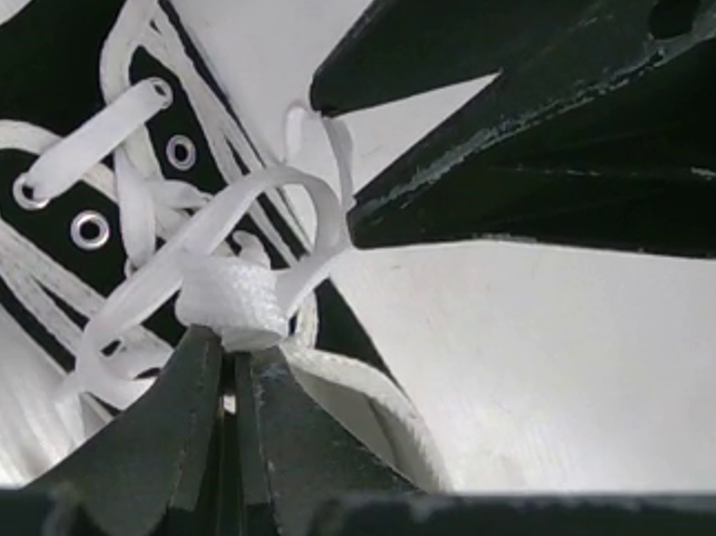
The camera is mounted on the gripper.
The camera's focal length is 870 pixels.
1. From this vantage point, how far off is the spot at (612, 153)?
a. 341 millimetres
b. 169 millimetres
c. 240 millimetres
b
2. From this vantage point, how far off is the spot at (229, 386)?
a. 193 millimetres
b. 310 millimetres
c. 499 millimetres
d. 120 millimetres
d
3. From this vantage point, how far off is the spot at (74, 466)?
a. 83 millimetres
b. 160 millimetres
a
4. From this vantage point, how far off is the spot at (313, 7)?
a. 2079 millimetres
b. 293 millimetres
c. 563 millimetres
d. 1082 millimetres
b
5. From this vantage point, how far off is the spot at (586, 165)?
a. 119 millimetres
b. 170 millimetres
b
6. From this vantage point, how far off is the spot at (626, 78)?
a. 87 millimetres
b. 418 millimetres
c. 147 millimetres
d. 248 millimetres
c
